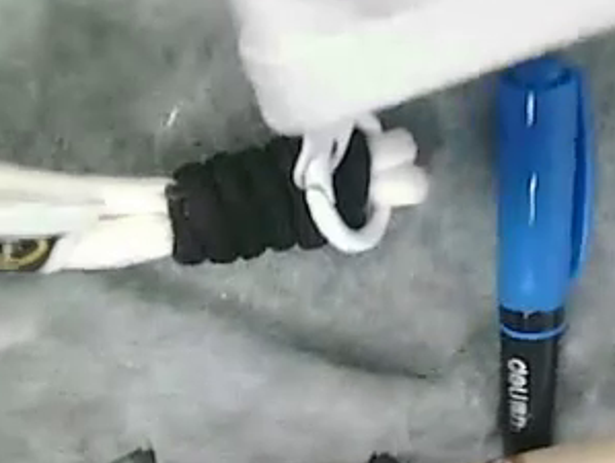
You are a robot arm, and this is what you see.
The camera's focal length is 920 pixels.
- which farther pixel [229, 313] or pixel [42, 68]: Pixel [229, 313].
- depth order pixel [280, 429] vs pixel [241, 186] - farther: Pixel [280, 429].
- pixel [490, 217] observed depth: 16.3 cm.
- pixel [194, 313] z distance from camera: 16.5 cm.
